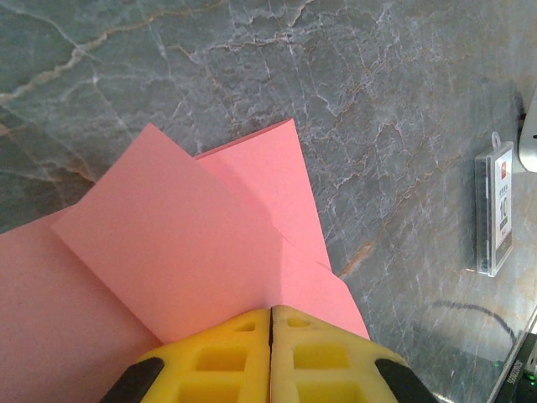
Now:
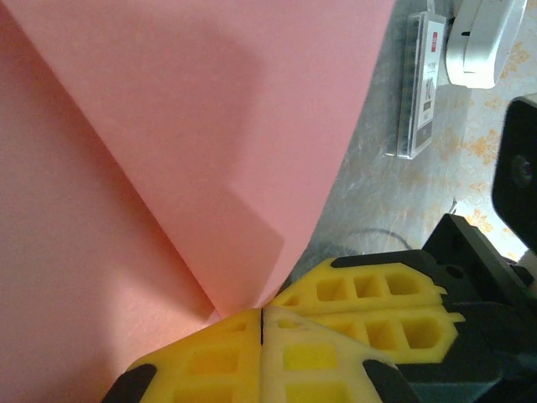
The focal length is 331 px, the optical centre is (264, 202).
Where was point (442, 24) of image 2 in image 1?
[510, 150]
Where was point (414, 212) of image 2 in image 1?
[503, 307]
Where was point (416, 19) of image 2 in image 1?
[483, 160]
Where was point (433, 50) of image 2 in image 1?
[503, 177]
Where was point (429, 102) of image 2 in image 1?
[505, 219]
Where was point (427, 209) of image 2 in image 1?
[518, 296]
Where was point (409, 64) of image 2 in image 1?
[481, 193]
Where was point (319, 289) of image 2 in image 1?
out of view
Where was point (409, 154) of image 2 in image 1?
[489, 272]
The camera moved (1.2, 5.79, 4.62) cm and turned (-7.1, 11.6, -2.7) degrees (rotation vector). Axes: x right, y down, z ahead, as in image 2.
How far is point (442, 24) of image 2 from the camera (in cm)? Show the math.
In image 1: (510, 150)
Lens distortion: small
With the camera's turn undone = (510, 150) rotated by (7.1, -11.6, 2.7) degrees = (425, 125)
Parallax in y = 125 − 24 = 101 px
Pixels from centre = 125 − 202 = -77 px
Depth = (focal length × move down − pixels from centre × move ahead) / parallax = (331 × 5.79 − (-77) × 4.62) / 101 = (1916.49 − (-355.74)) / 101 = 2272.23 / 101 = 22.5 cm
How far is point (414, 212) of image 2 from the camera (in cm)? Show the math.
In image 1: (503, 307)
Lens distortion: small
With the camera's turn undone = (503, 307) rotated by (7.1, -11.6, 2.7) degrees = (404, 263)
Parallax in y = 263 − 212 = 51 px
Pixels from centre = 263 − 202 = 61 px
Depth = (focal length × move down − pixels from centre × move ahead) / parallax = (331 × 5.79 − 61 × 4.62) / 51 = (1916.49 − 281.82) / 51 = 1634.67 / 51 = 32.1 cm
